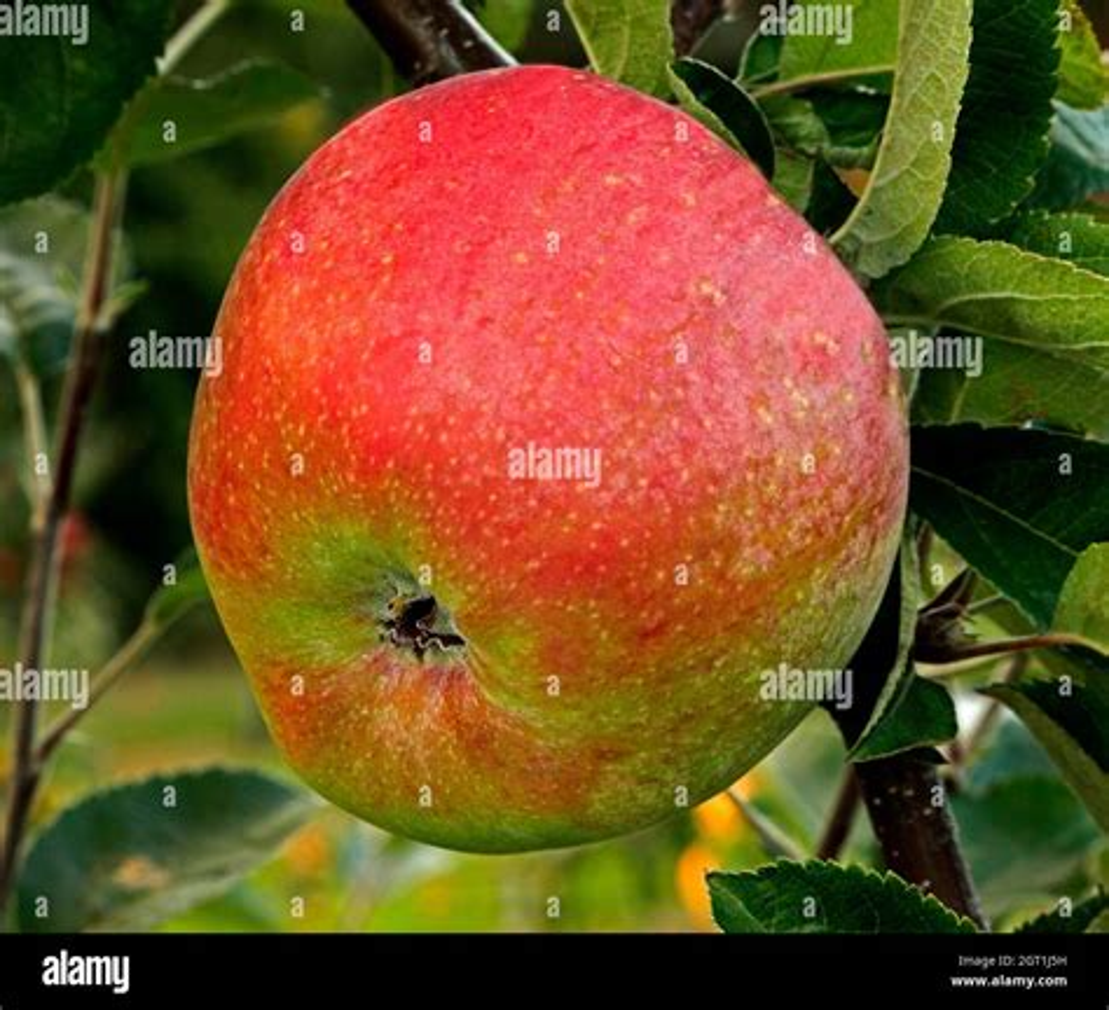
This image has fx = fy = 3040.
nearer the camera? the green leaf near (155, 849) or the apple near (541, 466)
Tell me briefly. The apple is nearer.
Which of these is closer to the viewer: the twig near (918, 828) or the spot at (667, 723)? Tell me briefly. The spot at (667, 723), by the look of it.
distance camera the branch near (1000, 648)
Tell me briefly. I'd estimate 350mm.
camera distance: the spot at (267, 838) less than the spot at (546, 828)? Return a boolean. false
Give me the range from the camera to the spot at (457, 412). Tell me briefly. 298mm, roughly.
Length of the straight line joining the spot at (546, 828) and the green leaf near (155, 849)? Tell me briefly. roughly 189mm
Quick check: how far is the apple near (541, 466) from the branch near (1000, 648)? Tell me briefly. ~76mm
